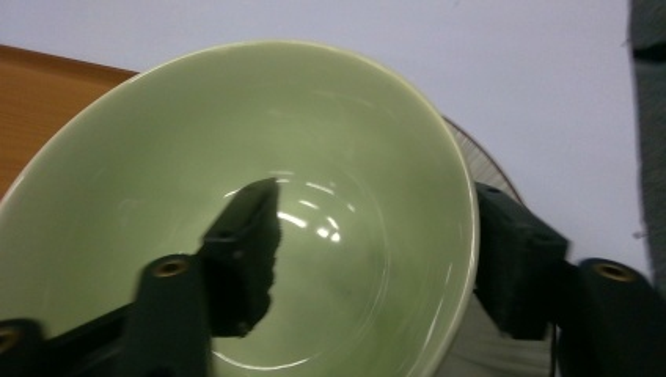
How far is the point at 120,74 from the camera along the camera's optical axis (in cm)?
22.1

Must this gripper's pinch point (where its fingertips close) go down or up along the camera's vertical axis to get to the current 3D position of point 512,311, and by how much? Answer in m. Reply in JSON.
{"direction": "down", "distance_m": 0.018}

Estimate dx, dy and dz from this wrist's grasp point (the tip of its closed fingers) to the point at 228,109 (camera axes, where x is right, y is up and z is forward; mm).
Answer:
(-51, 41, 28)

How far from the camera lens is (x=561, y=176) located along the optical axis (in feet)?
0.541

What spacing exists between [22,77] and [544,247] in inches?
13.04

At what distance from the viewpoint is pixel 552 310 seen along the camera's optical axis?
0.072 metres

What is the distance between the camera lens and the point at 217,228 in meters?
0.074

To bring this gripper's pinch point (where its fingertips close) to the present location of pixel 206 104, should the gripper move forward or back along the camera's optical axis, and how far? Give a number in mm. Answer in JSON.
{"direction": "forward", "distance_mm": 25}

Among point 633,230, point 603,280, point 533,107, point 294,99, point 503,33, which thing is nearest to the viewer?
point 603,280

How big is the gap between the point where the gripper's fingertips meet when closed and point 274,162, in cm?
6.5

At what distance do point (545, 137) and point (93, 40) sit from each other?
1.052 ft

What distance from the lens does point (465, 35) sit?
217 millimetres

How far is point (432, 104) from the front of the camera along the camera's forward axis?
0.193 metres

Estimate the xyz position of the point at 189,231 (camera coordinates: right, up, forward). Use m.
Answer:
(-0.070, -0.021, 0.168)

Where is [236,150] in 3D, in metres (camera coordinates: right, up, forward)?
(-0.044, 0.018, 0.159)

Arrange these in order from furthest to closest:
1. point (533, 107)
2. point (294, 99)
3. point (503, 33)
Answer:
1. point (503, 33)
2. point (533, 107)
3. point (294, 99)

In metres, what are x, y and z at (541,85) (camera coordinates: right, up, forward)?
(0.119, 0.059, 0.193)

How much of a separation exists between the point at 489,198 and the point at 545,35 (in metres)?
0.185

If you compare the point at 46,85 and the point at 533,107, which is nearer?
the point at 533,107

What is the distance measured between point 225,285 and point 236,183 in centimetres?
10.1

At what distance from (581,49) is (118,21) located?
332 millimetres

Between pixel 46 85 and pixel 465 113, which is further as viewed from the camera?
pixel 46 85

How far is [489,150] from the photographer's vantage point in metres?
0.176

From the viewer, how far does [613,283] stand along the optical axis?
2.37 inches

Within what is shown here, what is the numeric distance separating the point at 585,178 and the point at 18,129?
32.8cm

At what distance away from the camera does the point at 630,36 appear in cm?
20.4

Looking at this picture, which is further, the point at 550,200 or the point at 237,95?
the point at 550,200
